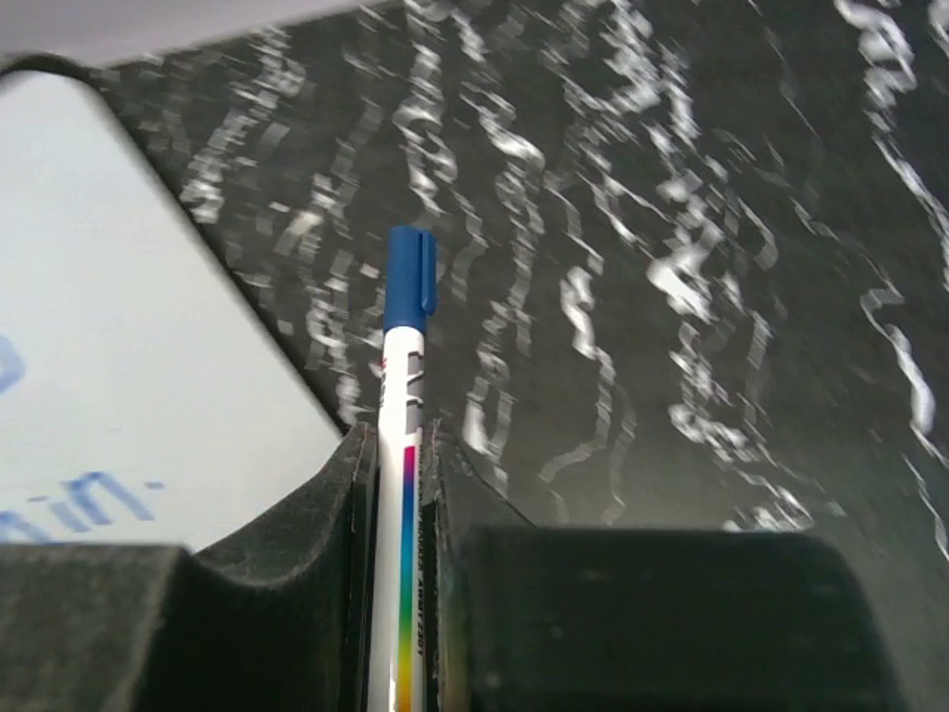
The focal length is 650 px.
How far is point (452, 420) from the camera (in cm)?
32.4
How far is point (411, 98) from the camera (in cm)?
44.3
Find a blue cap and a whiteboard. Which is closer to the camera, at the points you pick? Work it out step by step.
Blue cap: at (409, 244), depth ≈ 17.7 cm
Whiteboard: at (61, 399), depth ≈ 23.2 cm
Compare the depths: 17.7 < 23.2
Closer: blue cap
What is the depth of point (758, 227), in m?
0.335
